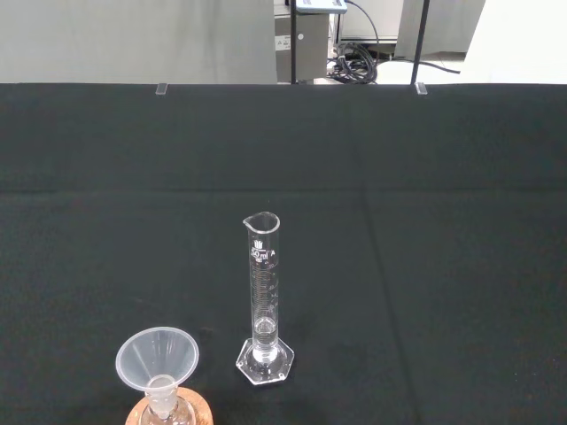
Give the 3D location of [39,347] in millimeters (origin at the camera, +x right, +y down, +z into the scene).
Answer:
(-263, 144, 583)

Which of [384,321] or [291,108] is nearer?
[384,321]

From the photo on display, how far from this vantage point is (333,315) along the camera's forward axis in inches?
24.49

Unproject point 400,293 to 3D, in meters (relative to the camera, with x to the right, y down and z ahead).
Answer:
(0.137, 0.096, 0.650)

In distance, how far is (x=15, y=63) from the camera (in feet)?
4.795

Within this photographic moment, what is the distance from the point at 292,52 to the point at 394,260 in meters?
1.594

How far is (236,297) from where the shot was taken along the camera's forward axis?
639 millimetres

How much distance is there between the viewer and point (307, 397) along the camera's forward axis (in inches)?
21.39

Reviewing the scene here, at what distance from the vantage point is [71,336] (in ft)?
1.949

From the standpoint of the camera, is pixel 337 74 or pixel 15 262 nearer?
pixel 15 262

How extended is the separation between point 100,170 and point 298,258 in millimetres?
347

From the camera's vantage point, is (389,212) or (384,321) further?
(389,212)

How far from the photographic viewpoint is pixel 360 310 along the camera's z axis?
629 millimetres

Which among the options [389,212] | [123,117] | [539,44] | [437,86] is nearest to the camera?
[389,212]

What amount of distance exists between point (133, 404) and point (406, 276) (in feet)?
1.133

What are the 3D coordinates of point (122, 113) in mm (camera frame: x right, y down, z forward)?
(-285, -175, 951)

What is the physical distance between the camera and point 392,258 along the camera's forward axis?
693 millimetres

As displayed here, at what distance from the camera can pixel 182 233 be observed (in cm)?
72.3

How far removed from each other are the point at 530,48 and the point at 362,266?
3.167 ft

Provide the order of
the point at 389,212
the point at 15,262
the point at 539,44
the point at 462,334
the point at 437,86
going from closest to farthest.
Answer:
the point at 462,334 → the point at 15,262 → the point at 389,212 → the point at 437,86 → the point at 539,44

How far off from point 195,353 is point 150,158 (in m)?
0.482

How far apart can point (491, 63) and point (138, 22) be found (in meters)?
0.977

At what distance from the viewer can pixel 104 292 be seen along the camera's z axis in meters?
0.642
